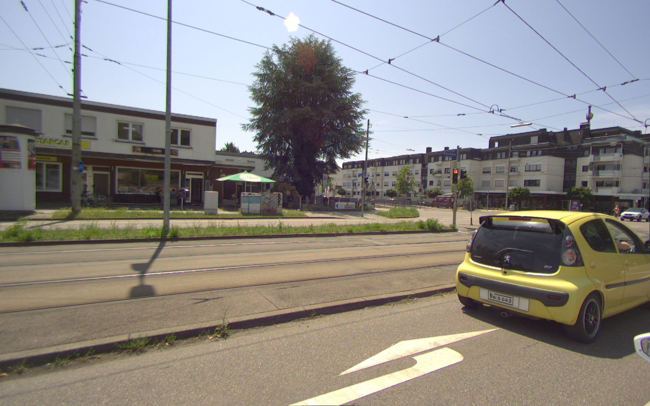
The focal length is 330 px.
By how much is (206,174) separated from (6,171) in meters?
13.9

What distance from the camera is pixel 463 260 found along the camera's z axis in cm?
477

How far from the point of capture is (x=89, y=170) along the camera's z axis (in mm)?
25131

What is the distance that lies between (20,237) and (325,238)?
26.6 ft

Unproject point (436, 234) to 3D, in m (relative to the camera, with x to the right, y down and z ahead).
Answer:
(4.54, 1.16, 13.92)

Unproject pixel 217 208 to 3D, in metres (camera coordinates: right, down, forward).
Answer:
(-7.91, 0.20, 23.99)

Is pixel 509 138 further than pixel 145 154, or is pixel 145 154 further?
pixel 509 138

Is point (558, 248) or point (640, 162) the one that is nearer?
point (558, 248)

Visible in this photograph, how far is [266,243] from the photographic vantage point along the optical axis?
31.9ft

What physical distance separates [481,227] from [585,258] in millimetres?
1221

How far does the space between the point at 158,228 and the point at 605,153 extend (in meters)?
71.9

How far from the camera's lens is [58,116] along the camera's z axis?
860 inches

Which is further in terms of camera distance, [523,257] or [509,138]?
[509,138]

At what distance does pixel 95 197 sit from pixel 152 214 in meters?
5.40

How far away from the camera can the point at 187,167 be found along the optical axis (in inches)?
1095

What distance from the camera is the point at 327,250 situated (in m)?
8.86

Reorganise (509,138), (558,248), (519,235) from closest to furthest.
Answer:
(558,248) → (519,235) → (509,138)

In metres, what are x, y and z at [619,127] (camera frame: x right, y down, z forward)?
(53.86, -13.88, 61.60)

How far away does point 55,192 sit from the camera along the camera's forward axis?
77.1ft

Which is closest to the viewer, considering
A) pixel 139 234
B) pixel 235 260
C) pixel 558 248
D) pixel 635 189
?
pixel 558 248

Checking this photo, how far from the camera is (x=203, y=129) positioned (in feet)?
86.8

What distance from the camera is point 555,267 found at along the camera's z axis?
379 cm

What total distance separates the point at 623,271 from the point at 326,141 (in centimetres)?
3314
